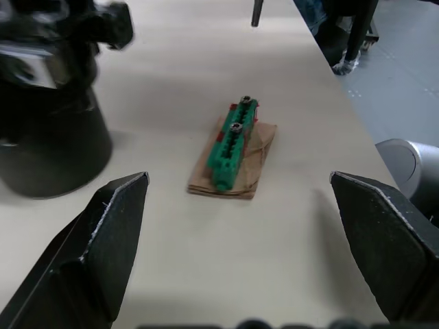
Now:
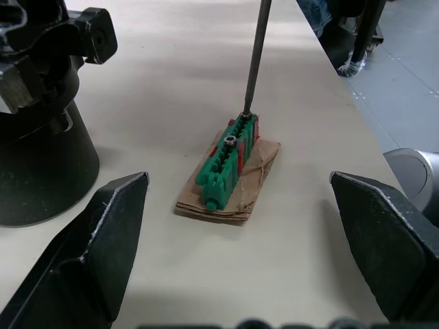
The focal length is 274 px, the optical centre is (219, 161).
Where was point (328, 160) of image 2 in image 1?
[320, 141]
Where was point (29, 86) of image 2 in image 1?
[66, 66]
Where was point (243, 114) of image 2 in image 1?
[244, 100]
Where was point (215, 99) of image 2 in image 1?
[216, 89]
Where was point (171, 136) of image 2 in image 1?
[178, 120]
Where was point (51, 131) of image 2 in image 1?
[77, 110]
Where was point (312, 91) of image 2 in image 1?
[306, 81]
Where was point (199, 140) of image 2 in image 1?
[203, 125]
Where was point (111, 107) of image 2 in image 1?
[121, 95]
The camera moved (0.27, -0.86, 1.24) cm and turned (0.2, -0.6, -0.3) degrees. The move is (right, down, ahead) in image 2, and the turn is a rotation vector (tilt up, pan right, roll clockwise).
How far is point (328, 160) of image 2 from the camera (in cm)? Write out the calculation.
In image 1: (320, 141)
Lens distortion: small
With the camera's turn undone = (320, 141) rotated by (-0.2, 0.6, 0.3) degrees = (323, 142)
Parallax in y = 142 - 160 = -18 px
Pixels from centre = 142 - 161 = -19 px
Depth = (focal length · move down - pixels from centre · move ahead) / parallax = (274 · (-0.86) - (-19) · 1.24) / (-18) = (-235.64 - (-23.56)) / (-18) = -212.08 / (-18) = 11.8 cm
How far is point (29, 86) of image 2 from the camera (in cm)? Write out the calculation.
In image 1: (66, 66)
Lens distortion: small
With the camera's turn undone = (66, 66) rotated by (-0.2, 0.6, 0.3) degrees = (70, 67)
Parallax in x = 70 - 29 = 41 px
Pixels from centre = 70 - 219 = -149 px
Depth = (focal length · move right - pixels from centre · move ahead) / parallax = (274 · 0.27 - (-149) · 1.24) / 41 = (73.98 - (-184.76)) / 41 = 258.74 / 41 = 6.3 cm
